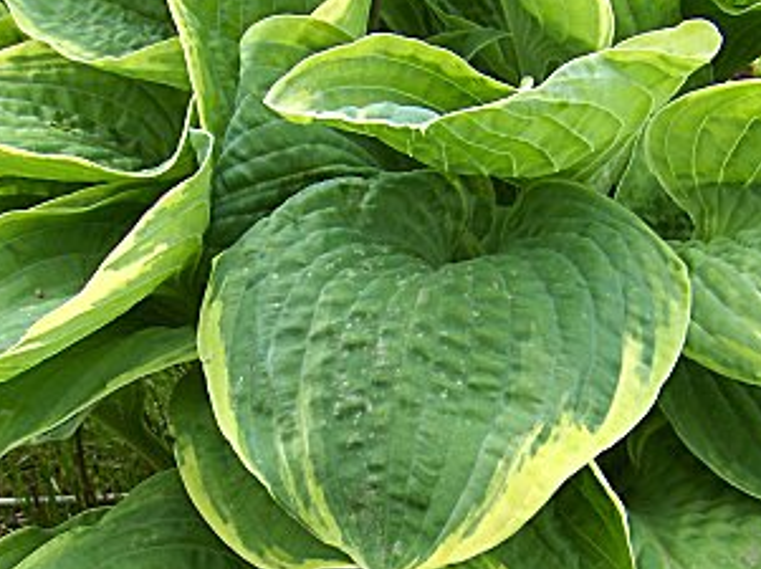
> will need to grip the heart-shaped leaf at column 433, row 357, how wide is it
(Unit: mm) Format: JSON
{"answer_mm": 214}
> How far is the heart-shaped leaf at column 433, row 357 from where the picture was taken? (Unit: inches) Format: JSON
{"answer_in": 44.6}
